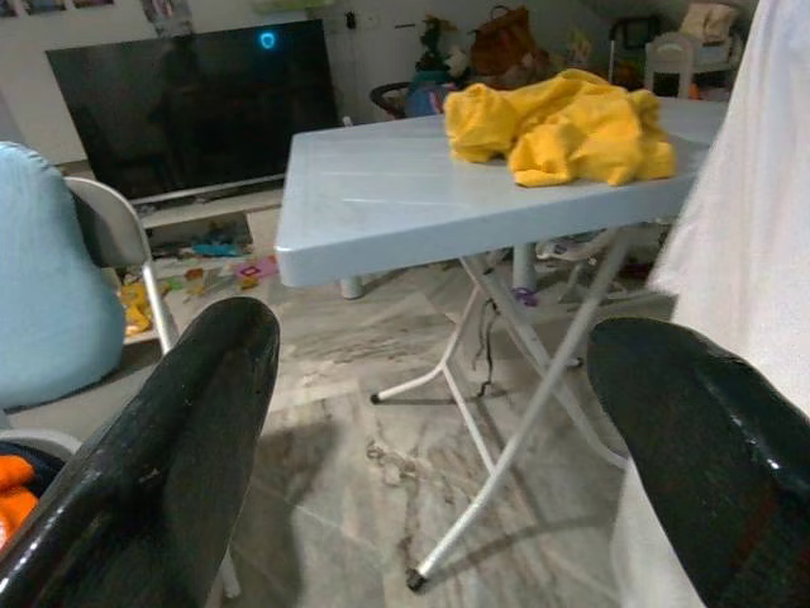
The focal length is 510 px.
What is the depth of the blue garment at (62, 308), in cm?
89.7
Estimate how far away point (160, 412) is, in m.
0.063
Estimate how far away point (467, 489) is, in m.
1.095
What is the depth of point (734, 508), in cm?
6.5
